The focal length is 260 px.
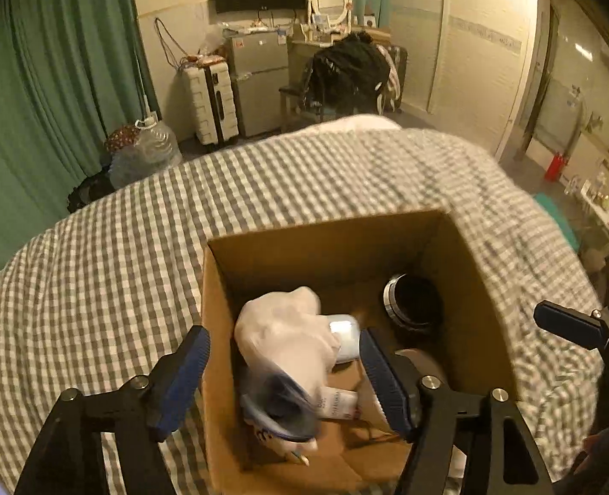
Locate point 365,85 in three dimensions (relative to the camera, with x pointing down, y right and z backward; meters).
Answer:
(-0.781, 0.305, -1.067)

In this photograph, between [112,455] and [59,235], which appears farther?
[59,235]

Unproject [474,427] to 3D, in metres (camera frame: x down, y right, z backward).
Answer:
(0.066, 0.066, -0.066)

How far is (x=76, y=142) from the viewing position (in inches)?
52.29

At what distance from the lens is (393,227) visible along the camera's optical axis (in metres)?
0.225

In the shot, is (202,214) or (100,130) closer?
(202,214)

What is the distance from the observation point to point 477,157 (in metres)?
0.503

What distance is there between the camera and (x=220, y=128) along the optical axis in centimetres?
162.9

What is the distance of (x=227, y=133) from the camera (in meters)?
1.693

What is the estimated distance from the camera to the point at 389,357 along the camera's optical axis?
0.318 feet

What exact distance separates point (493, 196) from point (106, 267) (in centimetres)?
65.7

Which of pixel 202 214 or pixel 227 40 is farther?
pixel 227 40

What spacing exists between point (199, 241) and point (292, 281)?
0.461ft

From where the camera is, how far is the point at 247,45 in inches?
52.24

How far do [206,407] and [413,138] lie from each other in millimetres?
593

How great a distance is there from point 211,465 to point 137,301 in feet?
0.760

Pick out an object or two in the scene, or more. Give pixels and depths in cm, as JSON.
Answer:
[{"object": "soft white plastic bag", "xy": [285, 333], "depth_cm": 18.4}, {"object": "open cardboard box", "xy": [472, 270], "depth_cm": 19.1}, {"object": "small fridge", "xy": [255, 86], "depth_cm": 156.8}, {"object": "bedspread", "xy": [123, 248], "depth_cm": 29.9}, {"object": "black round container", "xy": [414, 303], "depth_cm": 23.4}, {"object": "white suitcase", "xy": [210, 99], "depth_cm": 143.5}]

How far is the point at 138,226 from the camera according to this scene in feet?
1.051
